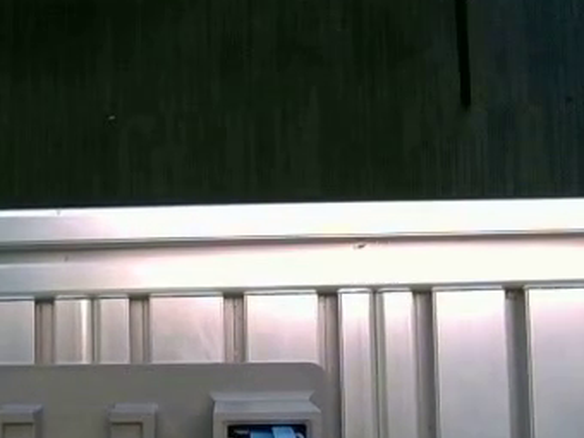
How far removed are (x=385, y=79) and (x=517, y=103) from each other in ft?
0.733

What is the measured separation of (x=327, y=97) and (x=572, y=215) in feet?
2.820

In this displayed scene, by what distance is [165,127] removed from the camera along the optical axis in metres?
1.102

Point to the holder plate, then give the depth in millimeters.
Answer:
[69, 390], 263 millimeters

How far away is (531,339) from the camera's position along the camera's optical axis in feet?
0.956

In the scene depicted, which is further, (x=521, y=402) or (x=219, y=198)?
(x=219, y=198)

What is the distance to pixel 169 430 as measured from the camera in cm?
26.3

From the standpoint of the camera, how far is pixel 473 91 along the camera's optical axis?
1.166 metres

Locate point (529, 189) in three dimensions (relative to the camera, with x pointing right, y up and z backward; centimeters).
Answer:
(38.6, 4.5, -114.7)

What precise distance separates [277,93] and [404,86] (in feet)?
0.685

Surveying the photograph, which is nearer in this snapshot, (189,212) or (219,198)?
(189,212)

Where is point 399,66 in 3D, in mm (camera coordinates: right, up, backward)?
(173, 248, -1157)

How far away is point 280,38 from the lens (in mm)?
1145

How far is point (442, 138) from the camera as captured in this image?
1145 mm

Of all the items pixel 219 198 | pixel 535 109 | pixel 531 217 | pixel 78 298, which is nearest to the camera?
pixel 78 298

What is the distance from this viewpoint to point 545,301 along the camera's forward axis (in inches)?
11.61

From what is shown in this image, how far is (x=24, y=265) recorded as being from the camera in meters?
0.278

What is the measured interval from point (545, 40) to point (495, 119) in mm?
164
